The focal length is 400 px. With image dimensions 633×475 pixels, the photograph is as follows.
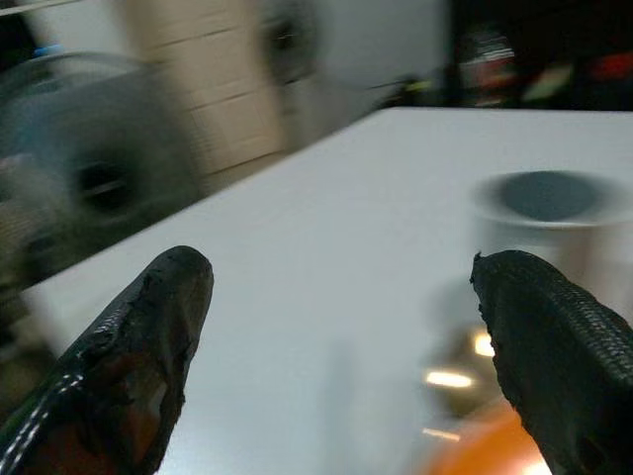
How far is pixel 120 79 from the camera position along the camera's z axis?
0.834 m

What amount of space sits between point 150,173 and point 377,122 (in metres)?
0.483

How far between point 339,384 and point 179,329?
0.190 meters

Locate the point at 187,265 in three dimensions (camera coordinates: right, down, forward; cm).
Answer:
(-2.8, 0.7, 8.7)

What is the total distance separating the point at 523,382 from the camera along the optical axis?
0.079 meters

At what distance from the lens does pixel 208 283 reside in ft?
0.316

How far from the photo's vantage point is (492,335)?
0.303ft

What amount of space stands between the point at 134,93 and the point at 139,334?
0.904m

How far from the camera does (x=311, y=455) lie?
0.212 meters

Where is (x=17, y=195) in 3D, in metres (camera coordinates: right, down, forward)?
(-0.622, -0.078, 0.829)

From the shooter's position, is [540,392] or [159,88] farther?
[159,88]

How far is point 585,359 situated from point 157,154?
2.905ft

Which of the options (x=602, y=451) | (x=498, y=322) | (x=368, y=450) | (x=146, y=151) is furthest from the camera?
(x=146, y=151)

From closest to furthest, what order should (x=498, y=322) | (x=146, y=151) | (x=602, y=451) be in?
1. (x=602, y=451)
2. (x=498, y=322)
3. (x=146, y=151)

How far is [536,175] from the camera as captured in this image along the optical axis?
248 millimetres

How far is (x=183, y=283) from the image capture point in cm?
8.2

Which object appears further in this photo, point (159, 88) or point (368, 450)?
point (159, 88)

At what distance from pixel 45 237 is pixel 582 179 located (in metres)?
0.958

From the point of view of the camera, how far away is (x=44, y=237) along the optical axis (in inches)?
33.47

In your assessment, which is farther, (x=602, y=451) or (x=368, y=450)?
(x=368, y=450)

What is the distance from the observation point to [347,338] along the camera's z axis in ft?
0.919

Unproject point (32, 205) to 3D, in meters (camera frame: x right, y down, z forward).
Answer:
(-0.595, -0.058, 0.834)

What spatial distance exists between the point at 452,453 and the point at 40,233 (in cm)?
93.7
